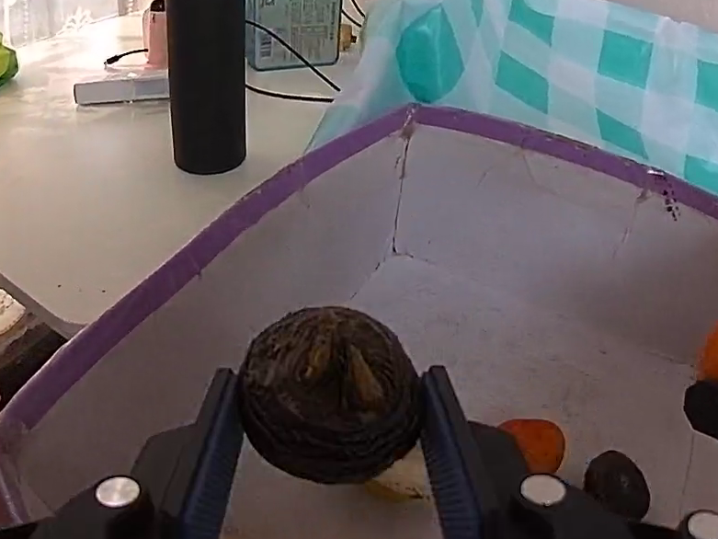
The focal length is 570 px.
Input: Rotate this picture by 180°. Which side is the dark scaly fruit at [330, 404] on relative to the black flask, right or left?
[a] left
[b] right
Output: a
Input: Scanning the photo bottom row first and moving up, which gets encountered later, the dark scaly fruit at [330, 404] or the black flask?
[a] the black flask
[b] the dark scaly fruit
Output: a
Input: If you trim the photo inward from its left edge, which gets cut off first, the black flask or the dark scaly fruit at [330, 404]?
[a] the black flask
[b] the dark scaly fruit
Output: a
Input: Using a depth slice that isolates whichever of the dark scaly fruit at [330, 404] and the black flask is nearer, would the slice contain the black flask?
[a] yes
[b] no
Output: b
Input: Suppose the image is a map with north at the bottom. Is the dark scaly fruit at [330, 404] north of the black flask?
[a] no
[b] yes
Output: b
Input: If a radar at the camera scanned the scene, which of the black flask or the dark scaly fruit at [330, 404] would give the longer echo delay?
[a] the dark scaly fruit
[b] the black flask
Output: b
